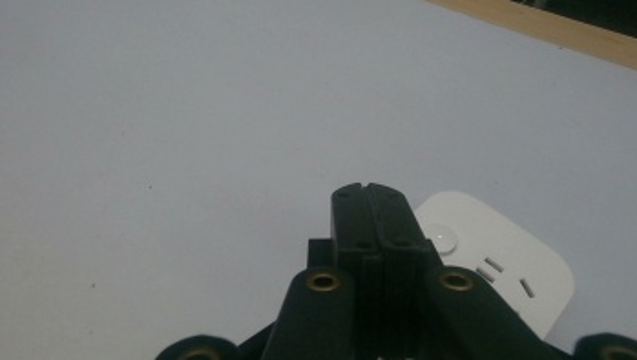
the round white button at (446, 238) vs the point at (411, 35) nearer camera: The round white button at (446, 238).
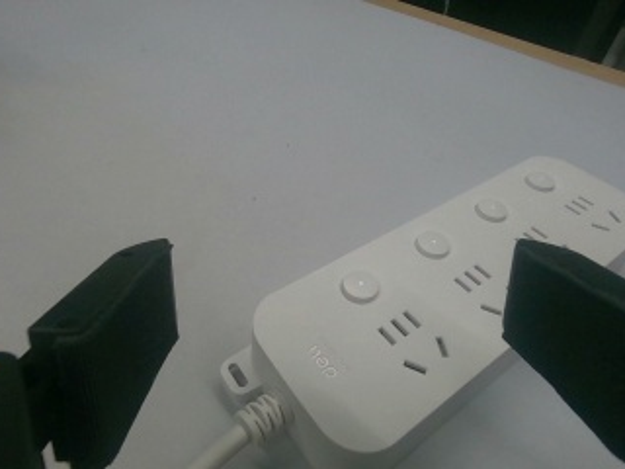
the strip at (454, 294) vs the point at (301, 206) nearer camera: The strip at (454, 294).
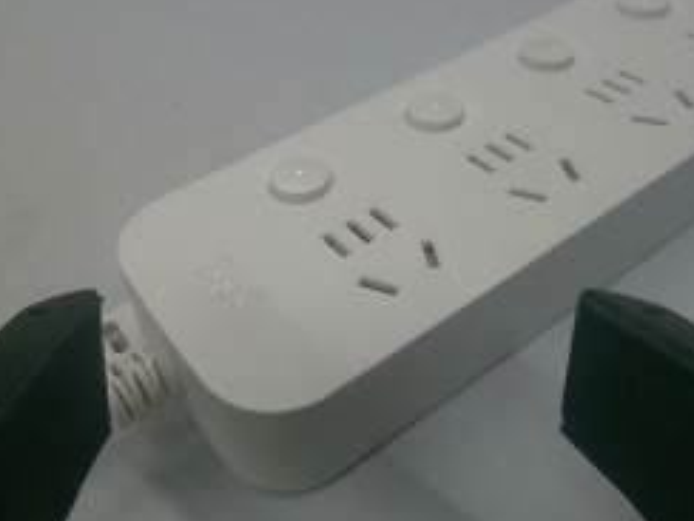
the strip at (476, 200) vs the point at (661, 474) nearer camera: The point at (661, 474).
